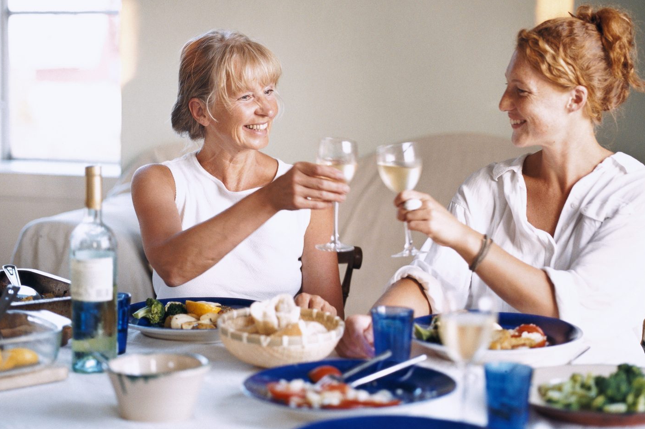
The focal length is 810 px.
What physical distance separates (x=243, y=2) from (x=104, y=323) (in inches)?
116

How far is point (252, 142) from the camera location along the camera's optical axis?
6.45 ft

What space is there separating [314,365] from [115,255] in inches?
12.6

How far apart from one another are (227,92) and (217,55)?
0.31 feet

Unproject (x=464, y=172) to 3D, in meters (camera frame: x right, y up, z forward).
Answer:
(0.60, 0.18, 3.38)

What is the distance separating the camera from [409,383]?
1051mm

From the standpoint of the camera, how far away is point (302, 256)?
6.79 feet

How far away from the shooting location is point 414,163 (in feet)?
4.39

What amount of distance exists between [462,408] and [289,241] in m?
1.17

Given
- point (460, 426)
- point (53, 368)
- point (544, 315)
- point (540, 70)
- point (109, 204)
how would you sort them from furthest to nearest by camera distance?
point (109, 204) → point (540, 70) → point (544, 315) → point (53, 368) → point (460, 426)

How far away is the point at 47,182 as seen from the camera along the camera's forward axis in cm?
412

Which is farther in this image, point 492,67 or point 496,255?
point 492,67

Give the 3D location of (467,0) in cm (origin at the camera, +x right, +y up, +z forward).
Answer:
(64, 95, 354)

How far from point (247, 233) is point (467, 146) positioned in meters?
1.97

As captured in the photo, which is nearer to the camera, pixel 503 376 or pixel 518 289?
pixel 503 376

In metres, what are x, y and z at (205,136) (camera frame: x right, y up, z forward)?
(-0.30, 0.20, 2.11)

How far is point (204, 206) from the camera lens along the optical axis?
202cm

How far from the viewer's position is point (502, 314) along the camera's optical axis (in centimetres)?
140

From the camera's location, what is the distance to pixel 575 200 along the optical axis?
68.7 inches

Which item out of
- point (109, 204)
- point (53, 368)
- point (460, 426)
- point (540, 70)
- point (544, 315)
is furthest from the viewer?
point (109, 204)

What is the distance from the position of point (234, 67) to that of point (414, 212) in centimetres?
75

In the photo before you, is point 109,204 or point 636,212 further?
point 109,204

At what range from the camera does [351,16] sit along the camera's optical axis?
12.2ft
